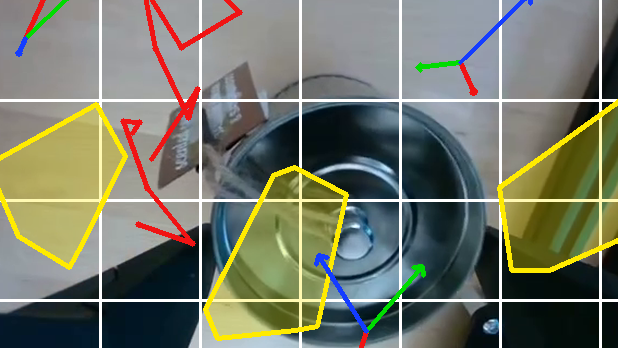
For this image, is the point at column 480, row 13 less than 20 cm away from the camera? yep
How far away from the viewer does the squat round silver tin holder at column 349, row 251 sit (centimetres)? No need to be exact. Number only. 9
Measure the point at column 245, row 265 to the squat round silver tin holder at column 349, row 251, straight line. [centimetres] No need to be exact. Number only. 3
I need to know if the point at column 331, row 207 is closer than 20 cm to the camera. yep
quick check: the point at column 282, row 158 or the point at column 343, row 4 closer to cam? point at column 282, row 158
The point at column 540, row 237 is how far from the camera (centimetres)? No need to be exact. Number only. 19
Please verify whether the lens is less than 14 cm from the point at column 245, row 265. yep
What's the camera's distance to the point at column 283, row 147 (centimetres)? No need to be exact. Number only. 9
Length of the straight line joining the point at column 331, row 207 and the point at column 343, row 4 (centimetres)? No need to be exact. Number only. 11
